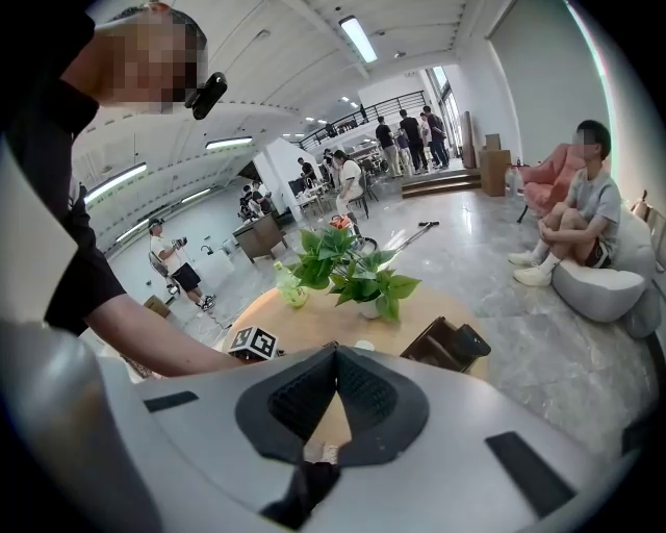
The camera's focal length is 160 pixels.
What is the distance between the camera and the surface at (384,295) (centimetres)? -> Approximately 39.3 cm.
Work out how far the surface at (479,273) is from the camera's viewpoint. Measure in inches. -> Looks like 36.2 in.
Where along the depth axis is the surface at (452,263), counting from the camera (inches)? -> The depth is 43.7 in.
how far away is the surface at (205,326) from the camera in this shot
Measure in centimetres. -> The surface at (205,326) sits about 173.8 cm away.
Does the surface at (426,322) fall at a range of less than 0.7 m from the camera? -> yes
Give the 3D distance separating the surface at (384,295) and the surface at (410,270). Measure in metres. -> Best guess: 0.998 m.
